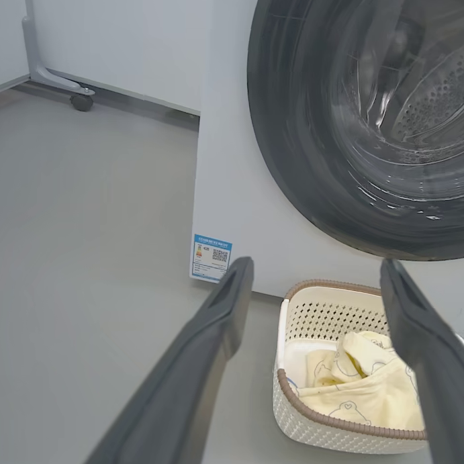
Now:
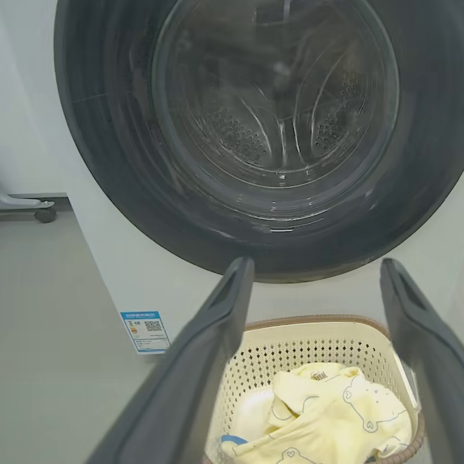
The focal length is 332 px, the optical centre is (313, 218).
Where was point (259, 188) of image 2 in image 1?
[382, 158]
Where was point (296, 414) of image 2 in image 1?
[363, 374]
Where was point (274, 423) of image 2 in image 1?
[339, 376]
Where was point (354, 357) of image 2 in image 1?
hidden
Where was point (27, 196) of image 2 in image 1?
[66, 76]
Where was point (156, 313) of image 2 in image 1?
[229, 245]
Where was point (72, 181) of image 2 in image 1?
[214, 93]
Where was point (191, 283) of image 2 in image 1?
[279, 226]
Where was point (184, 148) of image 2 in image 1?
[338, 98]
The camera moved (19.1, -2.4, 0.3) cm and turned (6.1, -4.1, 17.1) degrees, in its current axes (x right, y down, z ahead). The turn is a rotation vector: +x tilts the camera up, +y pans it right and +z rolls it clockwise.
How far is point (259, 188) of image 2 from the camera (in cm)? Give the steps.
In image 1: (382, 158)
Lens distortion: small
With the camera's turn undone = (382, 158) rotated by (-6.1, 4.1, -17.1) degrees = (390, 172)
Parallax in x = 390 - 259 = 131 px
Pixels from centre = 390 - 313 = 77 px
Depth = (focal length * move right - pixels from centre * move ahead) / parallax = (332 * 19.1 - 77 * 0.3) / 131 = (6341.2 - 23.1) / 131 = 6318.1 / 131 = 48.2 cm
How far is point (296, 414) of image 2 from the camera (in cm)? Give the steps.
In image 1: (363, 374)
Lens distortion: small
With the camera's turn undone = (363, 374) rotated by (-6.1, 4.1, -17.1) degrees = (444, 395)
Parallax in x = 444 - 296 = 148 px
Pixels from centre = 444 - 313 = 131 px
Depth = (focal length * move right - pixels from centre * move ahead) / parallax = (332 * 19.1 - 131 * 0.3) / 148 = (6341.2 - 39.3) / 148 = 6301.9 / 148 = 42.6 cm
